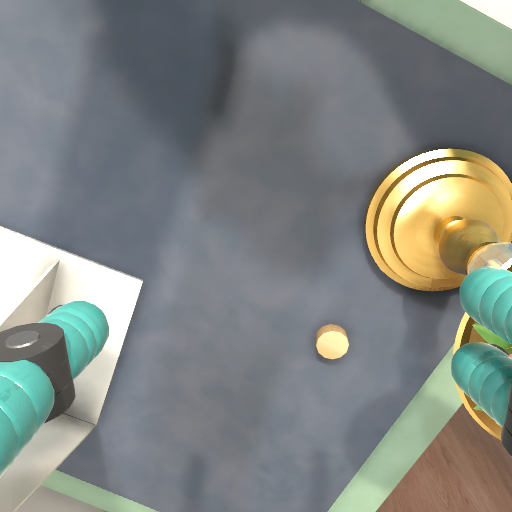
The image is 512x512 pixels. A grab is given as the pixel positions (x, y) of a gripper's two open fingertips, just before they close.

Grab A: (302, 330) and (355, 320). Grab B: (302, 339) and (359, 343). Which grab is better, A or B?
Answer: B

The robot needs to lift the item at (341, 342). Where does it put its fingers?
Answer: [[305, 343], [358, 334]]

